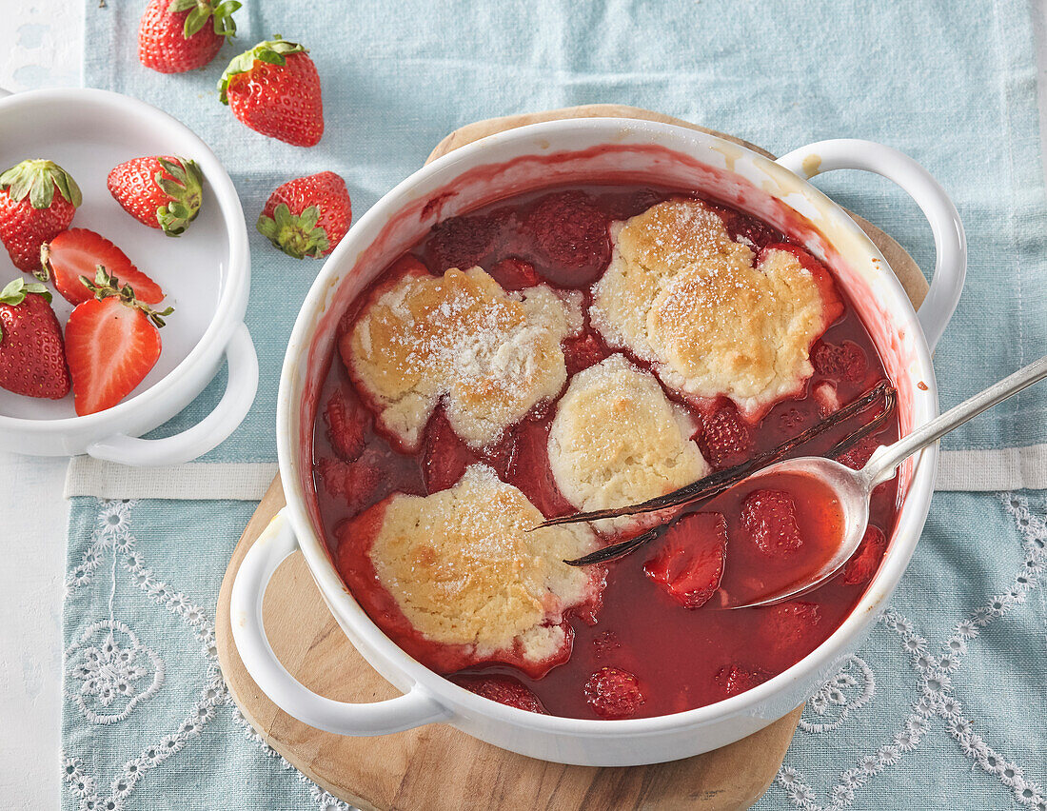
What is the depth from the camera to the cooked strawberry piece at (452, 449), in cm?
80.2
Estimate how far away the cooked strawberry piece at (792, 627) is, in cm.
78.1
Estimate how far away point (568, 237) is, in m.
0.828
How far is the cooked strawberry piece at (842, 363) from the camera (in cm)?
81.4
